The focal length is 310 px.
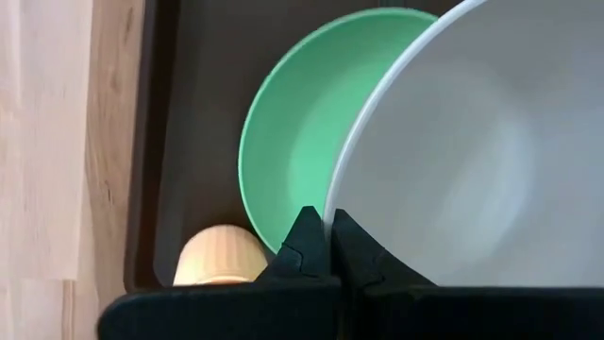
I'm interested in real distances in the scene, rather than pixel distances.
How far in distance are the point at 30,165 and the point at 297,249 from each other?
0.29 metres

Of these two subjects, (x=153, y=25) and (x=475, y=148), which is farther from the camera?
(x=153, y=25)

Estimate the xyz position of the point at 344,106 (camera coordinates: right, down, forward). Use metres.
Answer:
(0.038, -0.063, 0.289)

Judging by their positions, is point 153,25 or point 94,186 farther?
point 94,186

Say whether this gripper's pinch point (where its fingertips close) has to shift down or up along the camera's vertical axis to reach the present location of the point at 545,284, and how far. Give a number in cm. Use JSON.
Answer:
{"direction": "down", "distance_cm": 3.6}

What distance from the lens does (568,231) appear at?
149mm

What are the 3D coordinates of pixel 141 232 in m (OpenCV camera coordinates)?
(-0.153, 0.057, 0.284)

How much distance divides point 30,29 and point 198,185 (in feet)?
0.55

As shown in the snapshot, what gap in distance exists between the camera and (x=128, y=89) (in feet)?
0.81

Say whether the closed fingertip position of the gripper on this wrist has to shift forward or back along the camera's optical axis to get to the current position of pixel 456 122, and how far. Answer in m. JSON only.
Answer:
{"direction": "forward", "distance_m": 0.025}

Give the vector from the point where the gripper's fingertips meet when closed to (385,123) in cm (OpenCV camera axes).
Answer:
(2.0, -3.7, 0.5)

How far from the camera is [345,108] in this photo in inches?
11.42

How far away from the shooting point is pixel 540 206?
15.2 centimetres

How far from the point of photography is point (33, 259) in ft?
0.91

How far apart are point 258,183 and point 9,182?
20.4cm

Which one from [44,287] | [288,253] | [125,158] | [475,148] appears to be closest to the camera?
[288,253]

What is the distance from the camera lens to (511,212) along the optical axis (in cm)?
15.4

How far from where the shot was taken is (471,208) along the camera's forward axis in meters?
0.15

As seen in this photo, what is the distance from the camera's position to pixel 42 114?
0.24 metres

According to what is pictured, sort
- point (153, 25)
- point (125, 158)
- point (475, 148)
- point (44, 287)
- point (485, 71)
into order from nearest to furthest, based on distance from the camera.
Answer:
point (485, 71) → point (475, 148) → point (153, 25) → point (125, 158) → point (44, 287)

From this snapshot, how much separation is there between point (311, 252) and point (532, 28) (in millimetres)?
117

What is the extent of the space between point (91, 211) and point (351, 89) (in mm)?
262

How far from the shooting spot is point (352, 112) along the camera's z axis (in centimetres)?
29.3

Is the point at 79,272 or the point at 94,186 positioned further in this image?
the point at 79,272

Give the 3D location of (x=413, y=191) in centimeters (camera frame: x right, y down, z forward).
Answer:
(5.1, 0.9, 14.1)

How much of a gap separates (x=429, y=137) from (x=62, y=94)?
10.69 inches

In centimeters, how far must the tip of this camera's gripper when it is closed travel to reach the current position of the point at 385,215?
3.5
